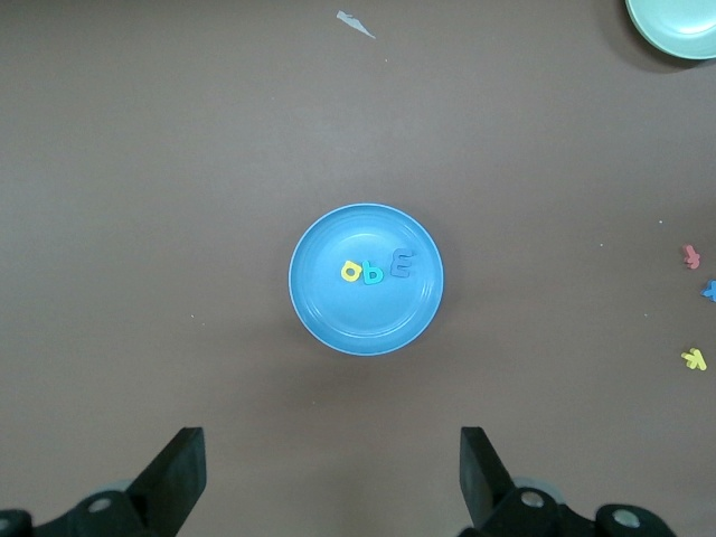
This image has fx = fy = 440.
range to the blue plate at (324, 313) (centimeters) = 57.1
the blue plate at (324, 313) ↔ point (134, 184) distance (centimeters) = 29.9
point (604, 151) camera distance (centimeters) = 56.1
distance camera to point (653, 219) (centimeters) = 57.3
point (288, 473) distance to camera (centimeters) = 61.5
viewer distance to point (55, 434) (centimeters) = 60.2
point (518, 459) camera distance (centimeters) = 61.5
